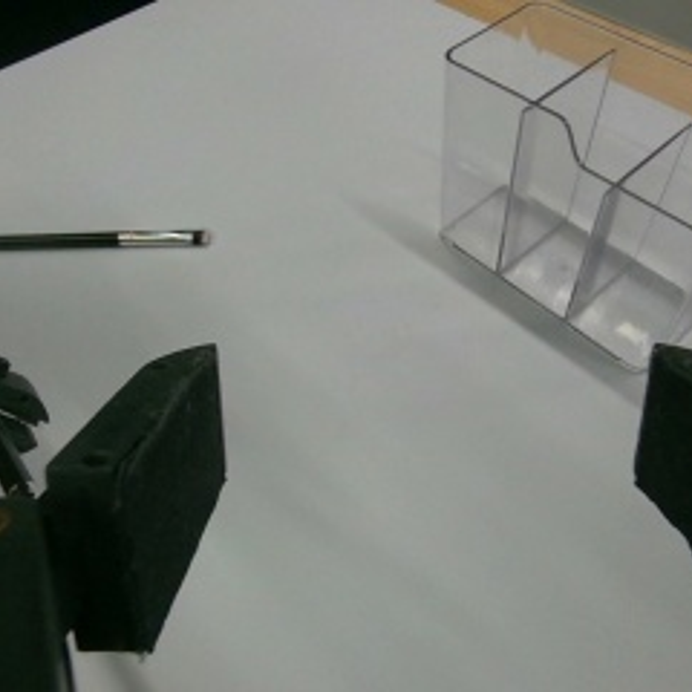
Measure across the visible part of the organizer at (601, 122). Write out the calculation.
True size: about 11.3 cm
Opposite edges: (510, 284), (659, 51)
Size in pixels = sqrt((659 - 510)^2 + (284 - 51)^2) = 277 px
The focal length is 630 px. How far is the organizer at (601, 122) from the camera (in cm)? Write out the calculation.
Distance from the camera = focal length * true size / size in pixels = 630 * 11.3 / 277 = 25.7 cm
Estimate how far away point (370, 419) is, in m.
0.270
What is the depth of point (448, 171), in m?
0.291
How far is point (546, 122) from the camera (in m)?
0.228
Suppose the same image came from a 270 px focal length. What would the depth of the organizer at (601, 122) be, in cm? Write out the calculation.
Distance from the camera = focal length * true size / size in pixels = 270 * 11.3 / 277 = 11.0 cm
